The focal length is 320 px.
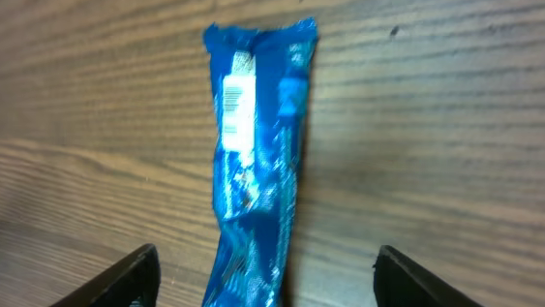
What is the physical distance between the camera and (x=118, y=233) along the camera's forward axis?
0.761ft

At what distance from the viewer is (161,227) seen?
0.219 meters

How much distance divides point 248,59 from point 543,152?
150 mm

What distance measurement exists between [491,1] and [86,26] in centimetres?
24.9

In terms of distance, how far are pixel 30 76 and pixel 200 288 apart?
211mm

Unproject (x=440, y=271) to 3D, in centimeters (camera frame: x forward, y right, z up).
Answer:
(17.0, 9.0, -6.3)

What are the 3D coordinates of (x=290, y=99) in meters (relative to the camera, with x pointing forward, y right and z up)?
(0.166, 0.010, 0.029)

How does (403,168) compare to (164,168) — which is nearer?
(403,168)

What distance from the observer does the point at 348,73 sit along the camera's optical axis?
17.2cm

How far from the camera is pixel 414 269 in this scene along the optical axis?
0.076 m

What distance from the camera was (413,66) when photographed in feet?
0.533

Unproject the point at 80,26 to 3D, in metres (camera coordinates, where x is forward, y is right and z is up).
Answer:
(0.221, -0.139, 0.092)

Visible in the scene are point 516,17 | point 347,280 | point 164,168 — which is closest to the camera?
point 516,17

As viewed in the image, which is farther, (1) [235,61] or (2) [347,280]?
(2) [347,280]

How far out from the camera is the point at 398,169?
0.170 meters

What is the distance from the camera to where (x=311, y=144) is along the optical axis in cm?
18.2

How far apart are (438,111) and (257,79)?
0.095 metres

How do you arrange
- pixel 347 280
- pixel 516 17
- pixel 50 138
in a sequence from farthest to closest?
pixel 50 138, pixel 347 280, pixel 516 17

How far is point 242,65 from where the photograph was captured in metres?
0.163

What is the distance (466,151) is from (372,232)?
6.4 cm

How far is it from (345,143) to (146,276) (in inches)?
4.89

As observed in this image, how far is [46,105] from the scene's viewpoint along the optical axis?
9.42 inches

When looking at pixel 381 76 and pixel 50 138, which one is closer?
pixel 381 76
